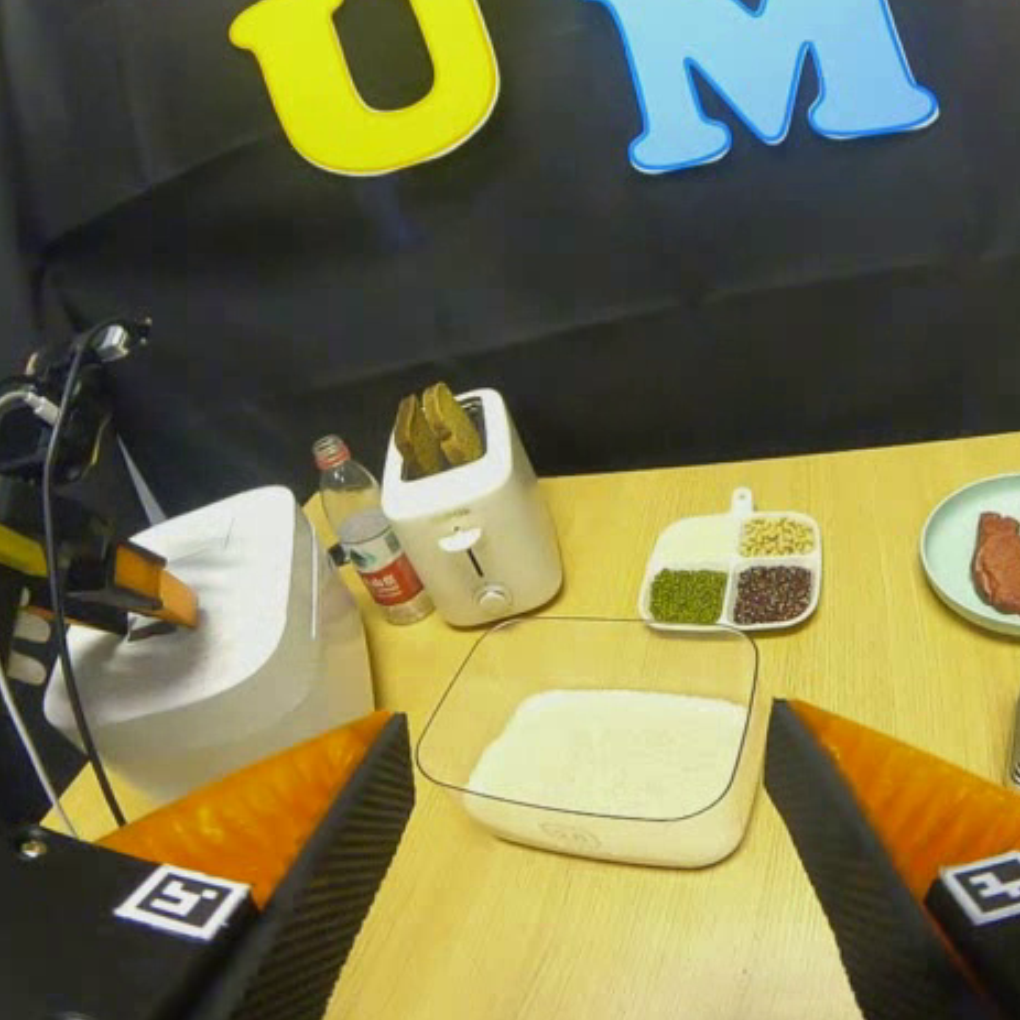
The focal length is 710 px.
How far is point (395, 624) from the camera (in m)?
0.665
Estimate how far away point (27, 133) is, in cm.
69.3
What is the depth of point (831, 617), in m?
0.540
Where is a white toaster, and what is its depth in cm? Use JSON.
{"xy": [472, 518], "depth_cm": 57.0}
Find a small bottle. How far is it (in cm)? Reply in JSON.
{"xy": [364, 529], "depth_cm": 60.9}
